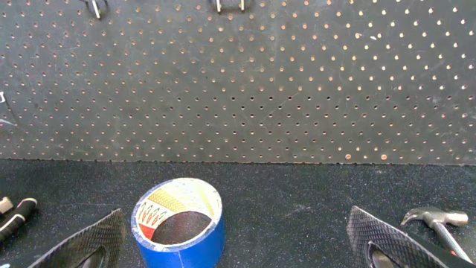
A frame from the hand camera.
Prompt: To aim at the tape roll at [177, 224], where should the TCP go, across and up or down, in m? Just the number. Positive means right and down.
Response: [-0.072, 0.152]

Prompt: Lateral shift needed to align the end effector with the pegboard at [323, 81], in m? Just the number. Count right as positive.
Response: 0.108

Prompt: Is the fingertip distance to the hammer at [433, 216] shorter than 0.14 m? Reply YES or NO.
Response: NO

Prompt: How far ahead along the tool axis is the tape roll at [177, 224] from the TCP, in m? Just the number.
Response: 0.127

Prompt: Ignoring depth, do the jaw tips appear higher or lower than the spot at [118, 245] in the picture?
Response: higher

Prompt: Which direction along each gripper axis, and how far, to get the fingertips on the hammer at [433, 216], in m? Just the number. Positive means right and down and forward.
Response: [0.215, 0.130, 0.124]

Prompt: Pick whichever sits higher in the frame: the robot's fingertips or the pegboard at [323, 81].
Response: the pegboard at [323, 81]

